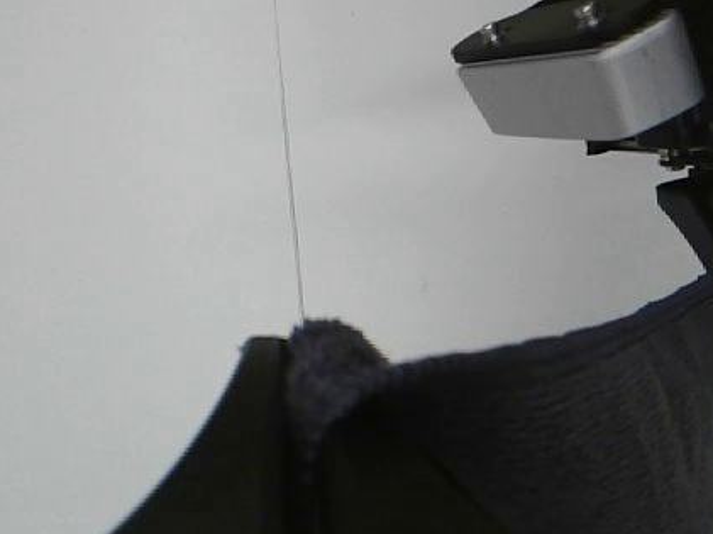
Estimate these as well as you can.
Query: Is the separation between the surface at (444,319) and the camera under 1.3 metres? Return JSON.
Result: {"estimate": true}
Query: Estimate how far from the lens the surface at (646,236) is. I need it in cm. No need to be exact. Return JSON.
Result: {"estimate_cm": 54}
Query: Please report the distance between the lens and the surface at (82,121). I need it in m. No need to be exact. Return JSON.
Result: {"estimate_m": 0.95}
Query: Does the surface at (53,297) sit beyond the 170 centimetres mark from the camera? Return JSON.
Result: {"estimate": false}
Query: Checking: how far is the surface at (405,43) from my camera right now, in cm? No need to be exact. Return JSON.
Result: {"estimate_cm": 65}
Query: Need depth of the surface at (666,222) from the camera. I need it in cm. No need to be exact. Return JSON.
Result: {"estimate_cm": 53}
